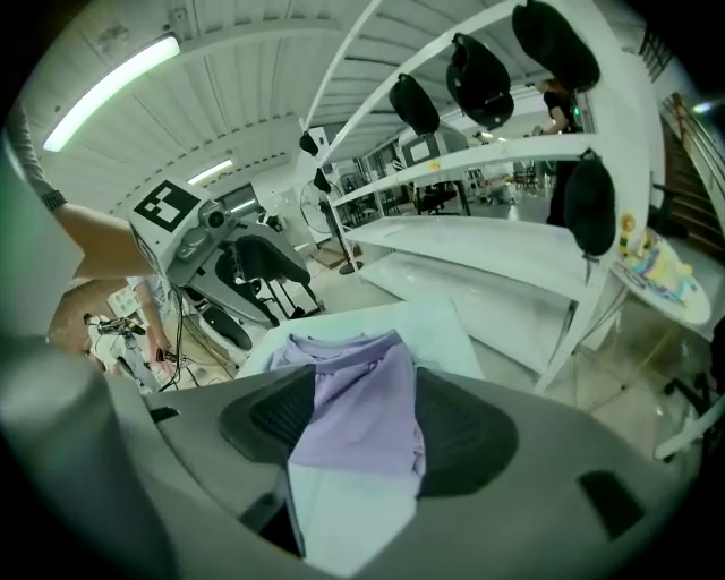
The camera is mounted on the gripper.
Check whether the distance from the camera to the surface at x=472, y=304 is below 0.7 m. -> No
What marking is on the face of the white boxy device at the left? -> A black-and-white square marker
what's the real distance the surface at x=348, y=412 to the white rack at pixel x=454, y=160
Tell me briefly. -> Roughly 0.780 m in a straight line.
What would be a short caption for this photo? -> Gripper above a folded purple garment
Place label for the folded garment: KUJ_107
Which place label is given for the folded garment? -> KUJ_107
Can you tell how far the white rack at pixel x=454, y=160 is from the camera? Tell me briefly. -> Roughly 0.487 m from the viewpoint.
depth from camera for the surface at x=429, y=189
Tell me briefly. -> 2.036 m.
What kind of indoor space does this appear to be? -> A workshop or lab
